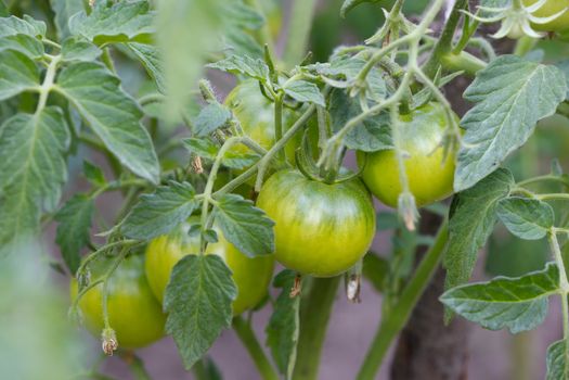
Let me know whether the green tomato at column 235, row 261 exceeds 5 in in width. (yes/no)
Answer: no
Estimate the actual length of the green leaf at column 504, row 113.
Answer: Looks like 2.9 in.
